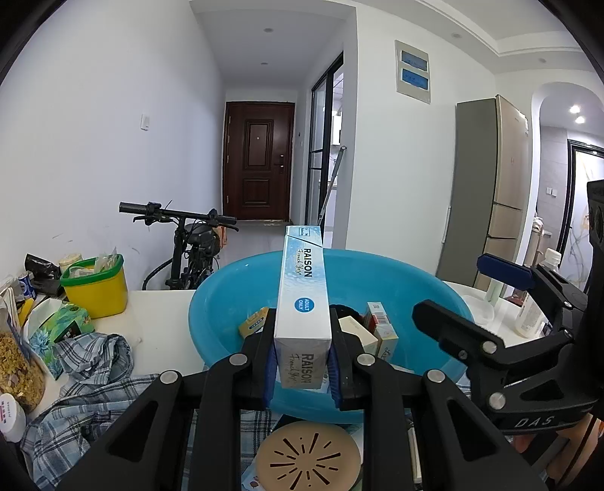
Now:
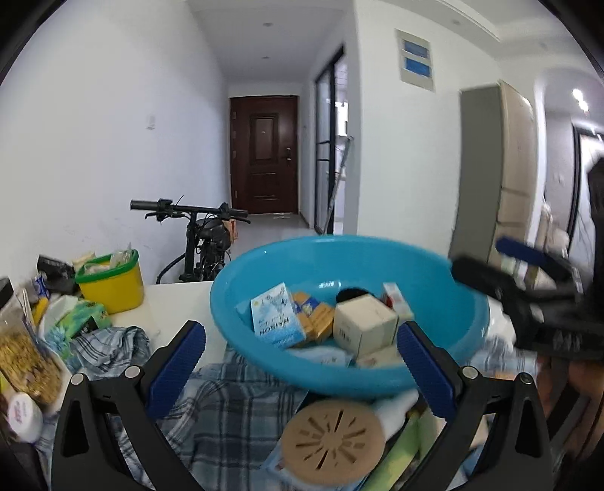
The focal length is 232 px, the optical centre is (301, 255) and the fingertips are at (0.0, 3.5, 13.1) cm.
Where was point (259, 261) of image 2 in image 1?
[241, 274]
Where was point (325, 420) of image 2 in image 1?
[300, 442]
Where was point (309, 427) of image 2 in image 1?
[284, 447]
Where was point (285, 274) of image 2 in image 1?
[268, 288]
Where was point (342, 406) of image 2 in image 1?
[318, 429]
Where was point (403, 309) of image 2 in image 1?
[387, 330]
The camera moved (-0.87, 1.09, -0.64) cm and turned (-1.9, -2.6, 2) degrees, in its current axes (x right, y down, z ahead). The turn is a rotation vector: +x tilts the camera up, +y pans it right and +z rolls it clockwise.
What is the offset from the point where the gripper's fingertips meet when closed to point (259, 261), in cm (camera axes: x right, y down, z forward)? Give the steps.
In image 1: (241, 274)
Lens distortion: small
With the camera's turn undone = (241, 274) rotated by (1.9, 2.6, -2) degrees = (253, 268)
Shift in y = 268 - 261 = 7 px, too small to triangulate
Depth ≈ 35.6 cm
Right of the camera = (x - centre x) * depth / focal length = (259 - 301) * 35.6 / 232 = -6.4 cm
Down from the camera = (y - centre y) * depth / focal length = (261 - 255) * 35.6 / 232 = 0.9 cm
Offset = (right, down, depth) - fingertips = (-6.4, 0.9, 35.6) - (0.0, 3.5, 13.1) = (-6.4, -2.6, 22.5) cm
Would closing now pinch that exact spot? no
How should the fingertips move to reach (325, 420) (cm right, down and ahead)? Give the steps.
In image 1: (300, 442)
Lens distortion: too large to triangulate
Depth ≈ 15.2 cm
Right of the camera ≈ 2.0 cm
Down from the camera ≈ 13.4 cm
Offset = (right, down, depth) - fingertips = (2.0, 13.4, 15.2) - (0.0, 3.5, 13.1) = (2.0, 9.9, 2.1) cm
Would closing now pinch that exact spot? no
